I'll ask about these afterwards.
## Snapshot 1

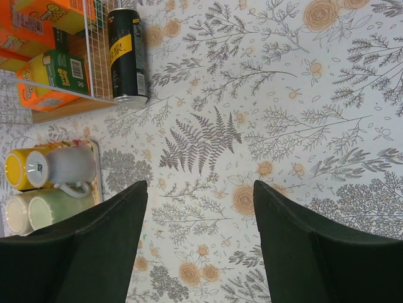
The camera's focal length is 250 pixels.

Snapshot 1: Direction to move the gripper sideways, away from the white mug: right.
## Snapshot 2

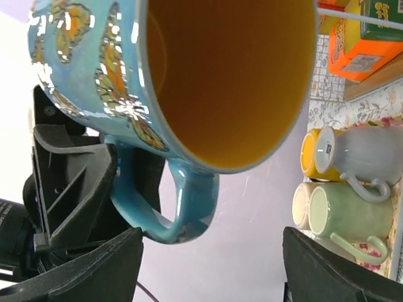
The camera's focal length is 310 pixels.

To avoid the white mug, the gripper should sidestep left.
